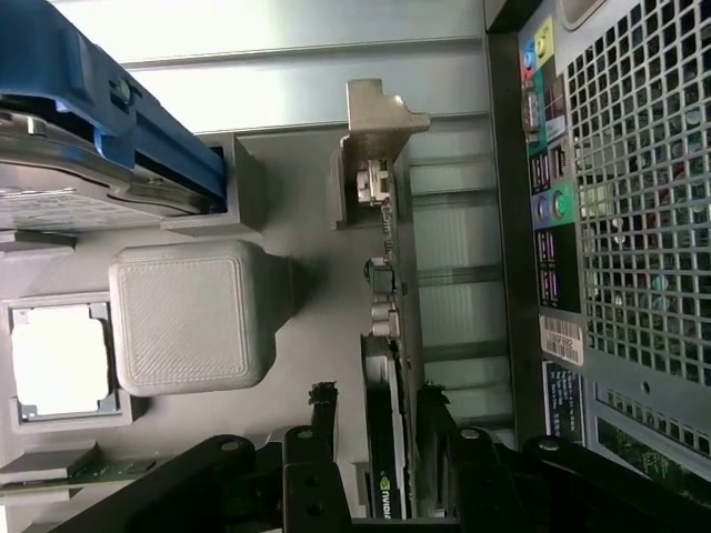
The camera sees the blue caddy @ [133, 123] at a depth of 102 mm.
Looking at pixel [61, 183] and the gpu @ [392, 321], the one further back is the gpu @ [392, 321].
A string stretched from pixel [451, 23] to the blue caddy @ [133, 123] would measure 182 mm.
